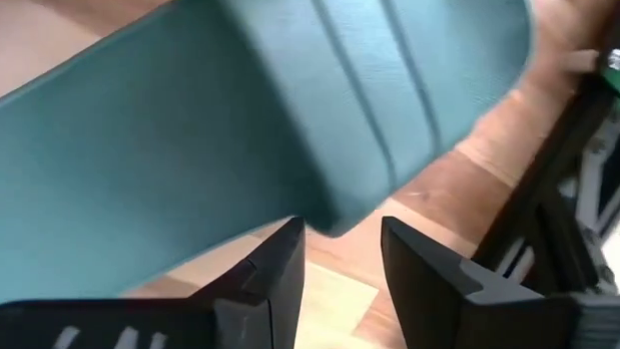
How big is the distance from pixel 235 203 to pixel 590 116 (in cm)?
20.7

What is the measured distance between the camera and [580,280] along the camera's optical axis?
156mm

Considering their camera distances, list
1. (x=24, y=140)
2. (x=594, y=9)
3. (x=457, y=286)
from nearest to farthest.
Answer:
(x=457, y=286) < (x=24, y=140) < (x=594, y=9)

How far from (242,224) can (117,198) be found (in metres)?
0.05

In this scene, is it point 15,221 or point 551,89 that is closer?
point 15,221

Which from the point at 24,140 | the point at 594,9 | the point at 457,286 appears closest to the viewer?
the point at 457,286

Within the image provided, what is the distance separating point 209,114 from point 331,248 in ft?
0.34

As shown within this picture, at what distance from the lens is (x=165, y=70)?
119mm

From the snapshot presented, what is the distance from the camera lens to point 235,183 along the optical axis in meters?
0.14

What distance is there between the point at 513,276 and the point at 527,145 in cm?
8.3

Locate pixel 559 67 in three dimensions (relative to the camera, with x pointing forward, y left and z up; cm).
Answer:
(19.5, -15.3, 6.6)

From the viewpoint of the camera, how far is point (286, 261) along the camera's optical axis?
0.07m

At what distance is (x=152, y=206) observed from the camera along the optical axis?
137 mm

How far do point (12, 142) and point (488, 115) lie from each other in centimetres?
22.9

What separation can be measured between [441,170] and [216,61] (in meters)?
0.14

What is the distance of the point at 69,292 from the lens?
144 mm

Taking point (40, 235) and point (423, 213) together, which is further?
point (423, 213)

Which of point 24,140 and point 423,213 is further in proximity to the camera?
point 423,213

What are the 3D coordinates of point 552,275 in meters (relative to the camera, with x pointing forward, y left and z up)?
(0.169, -0.129, -0.053)

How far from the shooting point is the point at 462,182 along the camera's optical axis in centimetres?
19.8

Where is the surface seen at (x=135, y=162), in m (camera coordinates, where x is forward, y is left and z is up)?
(0.130, 0.070, 0.005)

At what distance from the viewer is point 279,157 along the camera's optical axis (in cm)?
12.4

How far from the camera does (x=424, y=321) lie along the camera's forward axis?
74 mm
